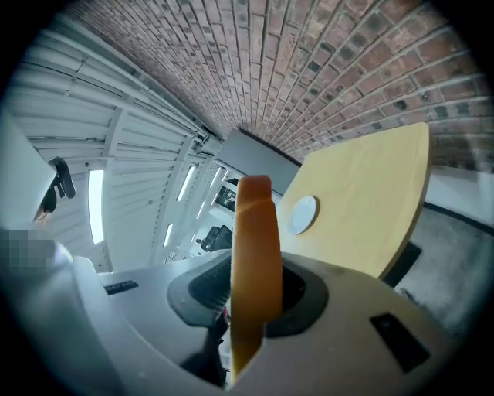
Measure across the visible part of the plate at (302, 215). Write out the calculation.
Real size ~ 15.0 cm
Opposite edges: (293, 234), (312, 196)
Size in the image = sqrt((312 - 293)**2 + (234 - 196)**2) = 42 px
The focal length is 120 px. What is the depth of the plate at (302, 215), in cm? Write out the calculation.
Depth = focal length * real size / size in the image = 120 * 15.0 / 42 = 42.9 cm
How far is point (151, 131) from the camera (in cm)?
170.4
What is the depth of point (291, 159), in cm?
172.1
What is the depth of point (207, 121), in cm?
221.7
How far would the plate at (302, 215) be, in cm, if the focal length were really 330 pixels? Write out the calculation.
Depth = focal length * real size / size in the image = 330 * 15.0 / 42 = 117.9 cm
